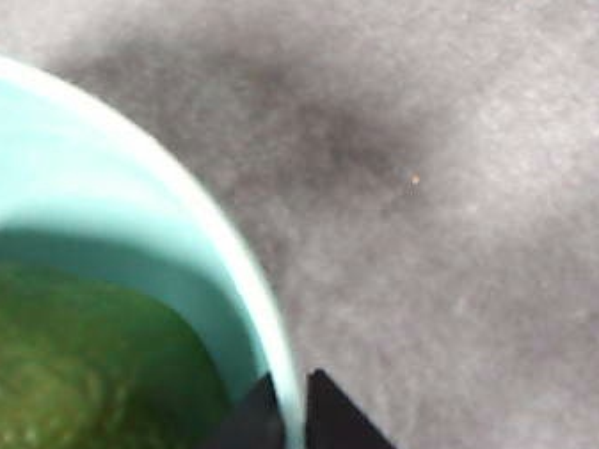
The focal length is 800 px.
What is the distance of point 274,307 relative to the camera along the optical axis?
4.28 inches

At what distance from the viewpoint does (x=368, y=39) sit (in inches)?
6.10

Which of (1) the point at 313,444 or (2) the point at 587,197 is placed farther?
(2) the point at 587,197

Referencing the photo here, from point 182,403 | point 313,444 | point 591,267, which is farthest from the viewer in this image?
point 591,267

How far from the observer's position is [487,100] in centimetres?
15.3

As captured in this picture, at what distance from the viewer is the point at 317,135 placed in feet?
0.520

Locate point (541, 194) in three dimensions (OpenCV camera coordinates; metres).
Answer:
(0.046, -0.006, 0.153)

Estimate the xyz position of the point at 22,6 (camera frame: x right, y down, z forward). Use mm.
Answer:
(-58, -46, 166)

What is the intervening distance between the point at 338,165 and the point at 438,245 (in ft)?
0.082

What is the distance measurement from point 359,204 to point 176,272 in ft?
0.125

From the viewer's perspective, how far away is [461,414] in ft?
0.524

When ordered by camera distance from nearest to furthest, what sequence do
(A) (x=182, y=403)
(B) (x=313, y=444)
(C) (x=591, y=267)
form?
(B) (x=313, y=444) → (A) (x=182, y=403) → (C) (x=591, y=267)

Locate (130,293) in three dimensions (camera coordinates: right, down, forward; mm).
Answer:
(-30, 12, 143)

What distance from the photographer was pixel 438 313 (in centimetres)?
15.8

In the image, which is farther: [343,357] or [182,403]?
[343,357]

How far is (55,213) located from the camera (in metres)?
0.156

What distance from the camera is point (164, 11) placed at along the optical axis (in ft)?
0.528

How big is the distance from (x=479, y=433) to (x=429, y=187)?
0.050 meters

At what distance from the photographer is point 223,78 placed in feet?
0.526

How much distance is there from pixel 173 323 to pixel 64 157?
3.7 centimetres

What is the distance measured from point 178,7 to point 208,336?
0.066 m

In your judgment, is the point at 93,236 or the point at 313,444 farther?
the point at 93,236
